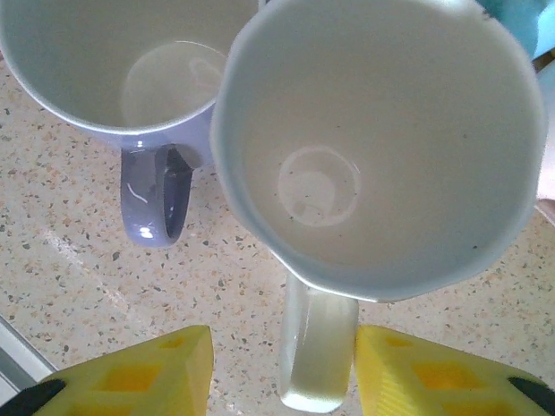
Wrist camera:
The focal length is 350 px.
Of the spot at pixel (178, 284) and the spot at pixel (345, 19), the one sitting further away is the spot at pixel (178, 284).
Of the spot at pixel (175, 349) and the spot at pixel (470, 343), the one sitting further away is the spot at pixel (470, 343).
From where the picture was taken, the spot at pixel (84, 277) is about 18.6 centimeters away.
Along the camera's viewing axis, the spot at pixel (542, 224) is 19.9 centimeters out.
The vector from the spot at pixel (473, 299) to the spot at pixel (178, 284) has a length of 16.3 centimeters.
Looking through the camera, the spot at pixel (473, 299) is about 19.4 centimeters away.
